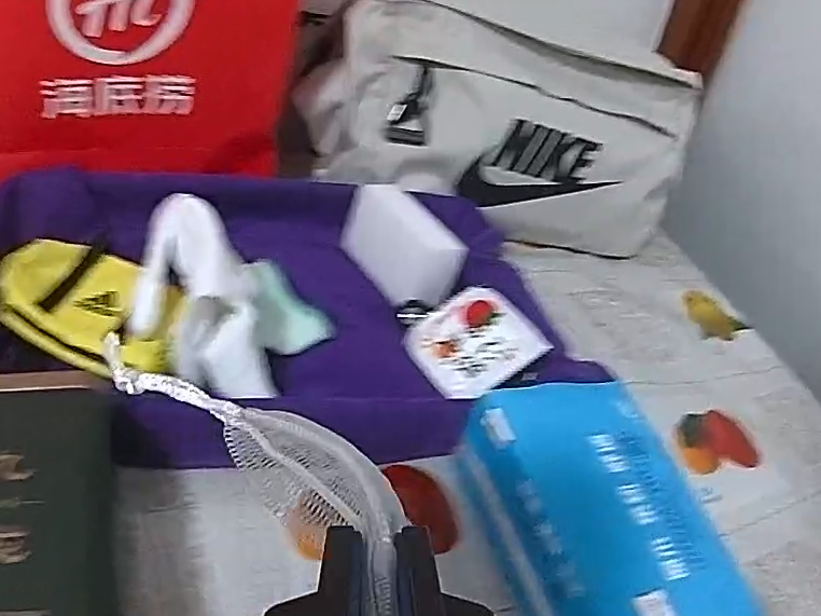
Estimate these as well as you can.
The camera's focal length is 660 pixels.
If someone meant to list the yellow sock at x=71, y=298 and the blue tissue pack from left to right but mistakenly went right to left, which would they name first, the yellow sock at x=71, y=298 or the blue tissue pack?
(A) the yellow sock
(B) the blue tissue pack

B

A graduated filter darkens the photo progressively toward its top edge. Which of the yellow sock at x=71, y=298 or the Nike pouch gets darkened more?
(A) the Nike pouch
(B) the yellow sock

A

Would pushing the blue tissue pack to the left, as seen from the camera, move it toward the yellow sock at x=71, y=298?
(A) no
(B) yes

B

